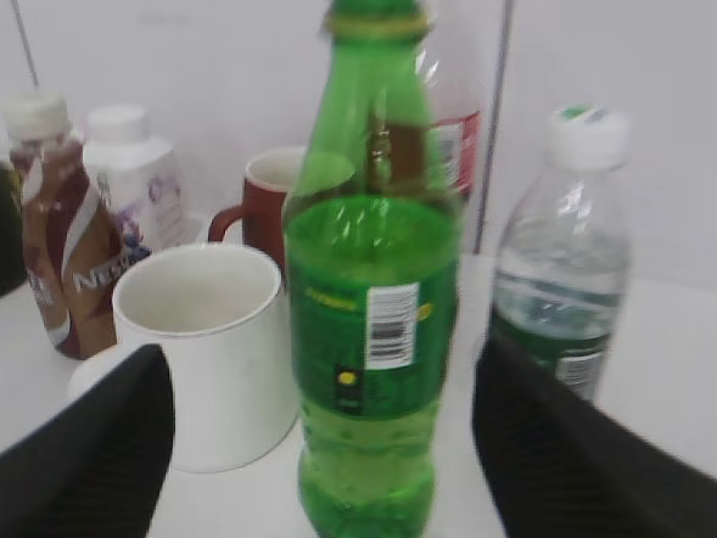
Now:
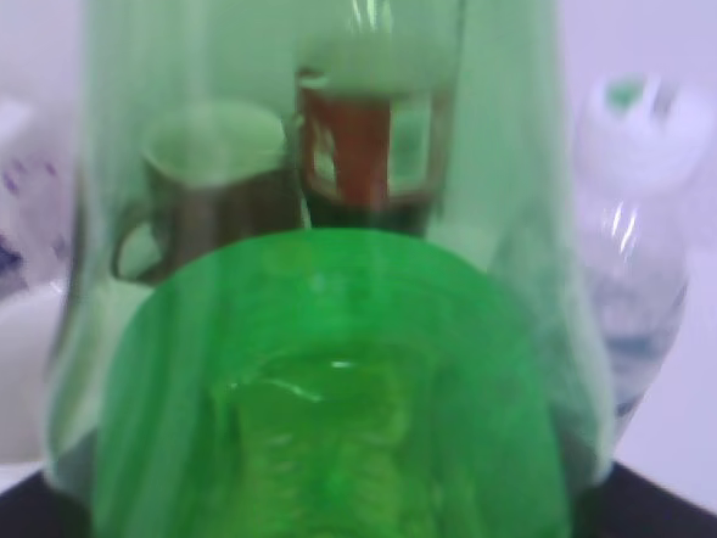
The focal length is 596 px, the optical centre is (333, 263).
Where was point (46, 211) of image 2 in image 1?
[171, 221]
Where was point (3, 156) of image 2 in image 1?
[151, 173]
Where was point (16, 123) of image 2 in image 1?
[162, 153]
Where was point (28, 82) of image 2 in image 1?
[165, 133]
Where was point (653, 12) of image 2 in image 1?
[636, 87]
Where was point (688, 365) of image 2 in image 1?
[661, 344]
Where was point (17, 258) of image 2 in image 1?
[147, 252]
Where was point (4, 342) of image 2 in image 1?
[155, 275]
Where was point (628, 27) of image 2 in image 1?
[618, 98]
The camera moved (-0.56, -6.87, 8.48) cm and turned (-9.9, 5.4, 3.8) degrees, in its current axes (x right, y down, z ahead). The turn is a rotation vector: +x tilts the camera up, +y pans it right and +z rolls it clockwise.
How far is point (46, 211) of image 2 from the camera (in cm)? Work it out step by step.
In image 1: (171, 221)
Lens distortion: small
With the camera's turn undone = (171, 221) rotated by (9.9, -5.4, -3.8) degrees = (97, 126)
Parallax in y = 126 − 211 = -85 px
Pixels from centre = 126 − 263 = -137 px
Depth = (focal length × move down − pixels from centre × move ahead) / parallax = (596 × (-6.87) − (-137) × 8.48) / (-85) = (-4094.52 − (-1161.76)) / (-85) = -2932.76 / (-85) = 34.5 cm
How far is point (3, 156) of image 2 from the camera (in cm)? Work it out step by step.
In image 1: (151, 173)
Lens distortion: small
With the camera's turn undone = (151, 173) rotated by (9.9, -5.4, -3.8) degrees = (69, 74)
Parallax in y = 74 − 156 = -82 px
Pixels from centre = 74 − 263 = -189 px
Depth = (focal length × move down − pixels from centre × move ahead) / parallax = (596 × (-6.87) − (-189) × 8.48) / (-82) = (-4094.52 − (-1602.72)) / (-82) = -2491.8 / (-82) = 30.4 cm
